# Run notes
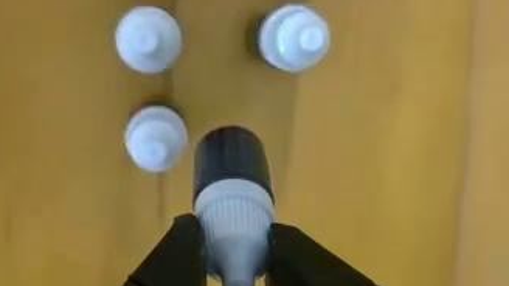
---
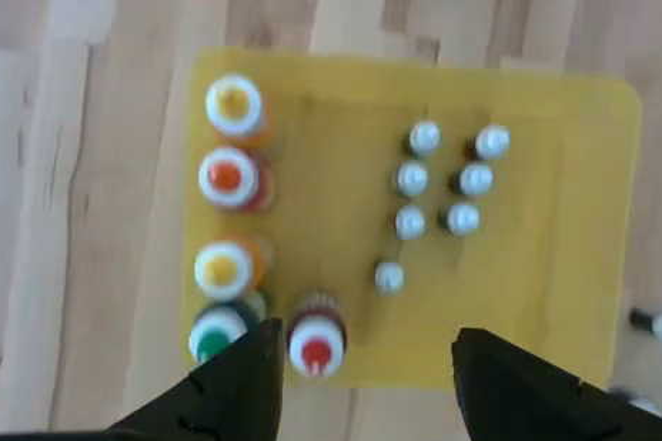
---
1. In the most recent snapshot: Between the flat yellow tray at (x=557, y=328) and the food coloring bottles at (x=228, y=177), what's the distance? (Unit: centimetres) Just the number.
26.0
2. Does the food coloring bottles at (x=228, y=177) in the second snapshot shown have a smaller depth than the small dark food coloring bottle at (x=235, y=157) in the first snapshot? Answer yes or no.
no
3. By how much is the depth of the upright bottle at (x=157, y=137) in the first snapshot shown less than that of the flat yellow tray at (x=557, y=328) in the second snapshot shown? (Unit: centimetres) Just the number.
20.6
